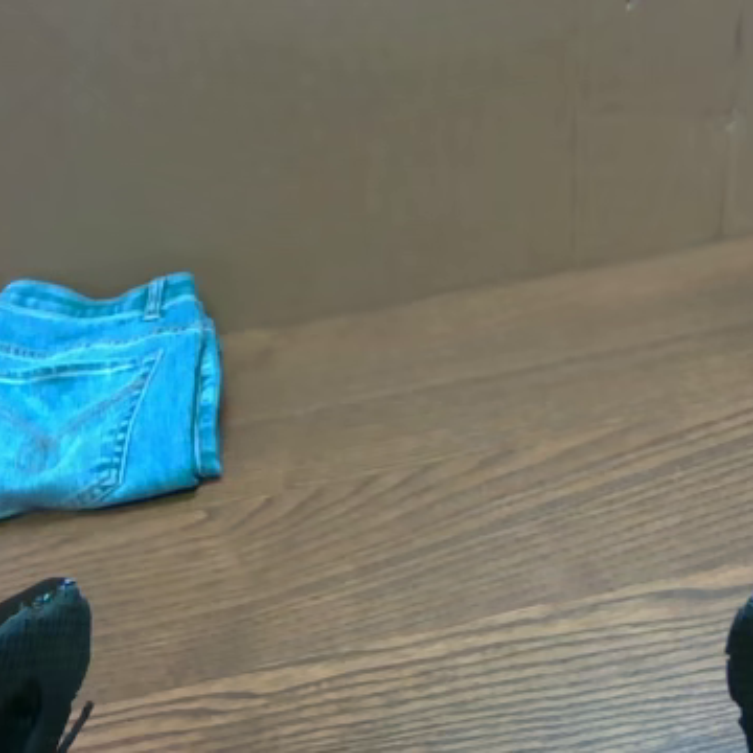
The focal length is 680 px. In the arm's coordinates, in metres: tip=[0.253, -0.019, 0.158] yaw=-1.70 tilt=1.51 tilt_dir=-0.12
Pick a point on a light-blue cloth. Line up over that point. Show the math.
Light-blue cloth: pixel (57, 411)
Spot straight below the gripper: below the image
Error right in the image ≈ -0.257 m
Error up in the image ≈ 0.315 m
Image right, in the arm's axes = (cos(yaw), sin(yaw)) = (cos(-1.70), sin(-1.70)) = (-0.129, -0.992)
Image up, in the arm's axes = (-sin(yaw), cos(yaw)) = (0.992, -0.129)
Move = error right × image right + error up × image up = -0.257 × (-0.129, -0.992) + 0.315 × (0.992, -0.129) = (0.346, 0.214) m
New position = tip + move = (0.253, -0.019) + (0.346, 0.214) = (0.599, 0.195) m
Distance to move = √(0.346² + 0.214²) = 0.407 m
Lined up before the move (within 0.02 m)? 0.407 ≥ 0.02, so no
